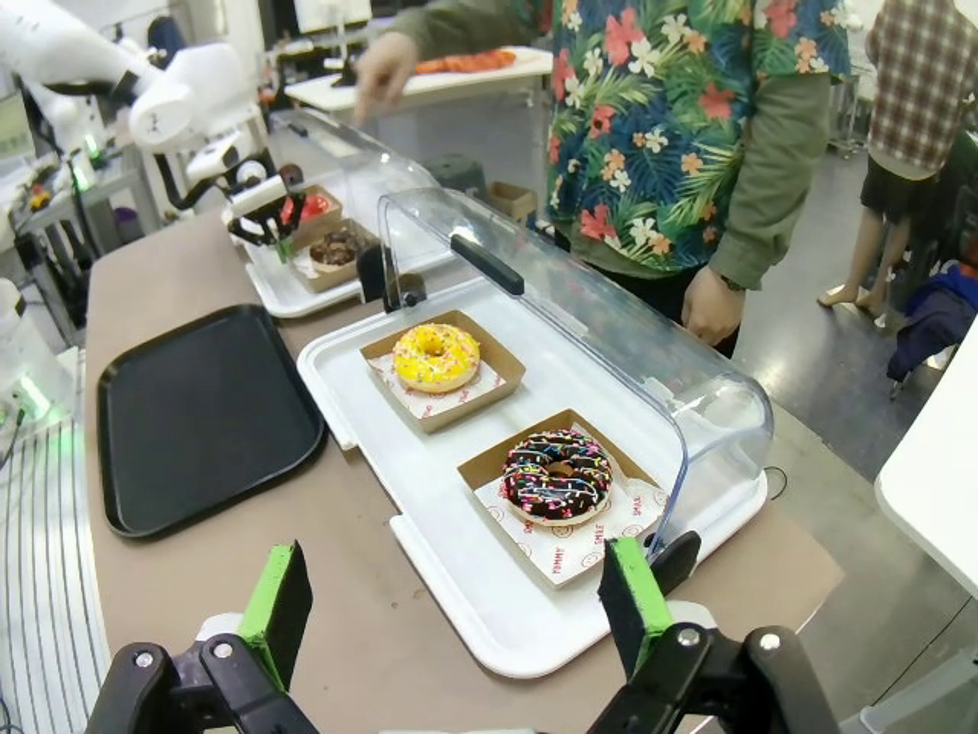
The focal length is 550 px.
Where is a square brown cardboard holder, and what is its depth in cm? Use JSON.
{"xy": [494, 352], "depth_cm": 61.0}
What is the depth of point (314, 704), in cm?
35.2
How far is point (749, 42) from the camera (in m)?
0.49
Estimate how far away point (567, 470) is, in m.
0.46
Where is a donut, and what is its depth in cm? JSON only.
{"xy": [558, 473], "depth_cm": 45.8}
